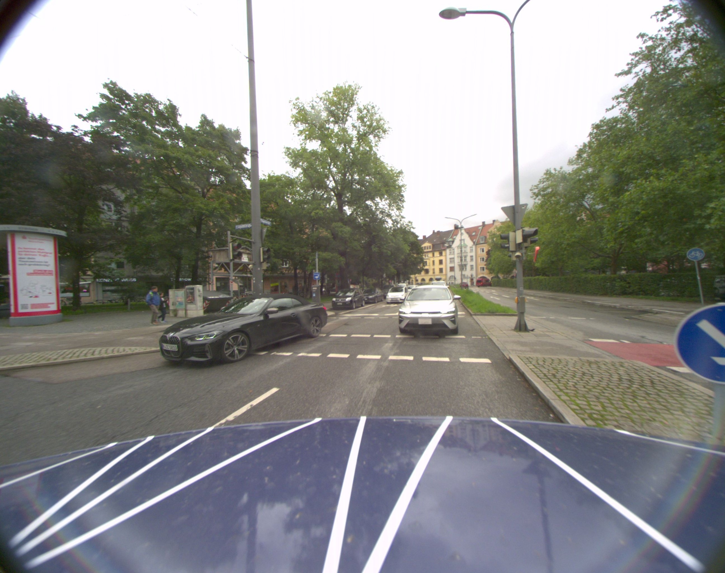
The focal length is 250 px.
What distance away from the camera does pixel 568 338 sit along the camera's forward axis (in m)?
7.38

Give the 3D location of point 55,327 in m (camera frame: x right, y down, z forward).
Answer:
(-13.56, 1.69, 11.21)

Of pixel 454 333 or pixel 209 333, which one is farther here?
pixel 454 333

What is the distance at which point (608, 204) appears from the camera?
17.3 m

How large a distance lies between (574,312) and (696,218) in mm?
6130

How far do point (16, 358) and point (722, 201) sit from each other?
25.6 m

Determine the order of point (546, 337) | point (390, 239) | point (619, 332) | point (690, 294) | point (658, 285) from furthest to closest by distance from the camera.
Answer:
point (390, 239), point (658, 285), point (690, 294), point (619, 332), point (546, 337)

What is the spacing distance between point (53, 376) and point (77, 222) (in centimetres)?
1552

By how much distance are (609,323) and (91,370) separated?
1638cm

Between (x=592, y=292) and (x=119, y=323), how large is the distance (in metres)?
34.5

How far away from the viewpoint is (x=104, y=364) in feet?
19.6

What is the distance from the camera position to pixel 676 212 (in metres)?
13.6

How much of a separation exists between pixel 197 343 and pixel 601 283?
96.4 ft

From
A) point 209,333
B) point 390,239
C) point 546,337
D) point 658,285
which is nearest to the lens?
point 209,333

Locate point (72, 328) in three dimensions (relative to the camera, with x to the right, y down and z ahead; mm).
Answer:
(-12508, 1691, 10945)

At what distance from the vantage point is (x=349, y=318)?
13581 millimetres

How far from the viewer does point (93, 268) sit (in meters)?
23.9

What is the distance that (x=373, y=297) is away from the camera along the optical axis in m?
23.3

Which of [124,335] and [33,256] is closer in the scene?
[124,335]

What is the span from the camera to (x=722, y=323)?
902 centimetres

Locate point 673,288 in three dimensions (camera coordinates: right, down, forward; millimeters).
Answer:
(20237, -90, 16631)

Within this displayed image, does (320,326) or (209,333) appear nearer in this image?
(209,333)

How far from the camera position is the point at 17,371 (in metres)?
5.43
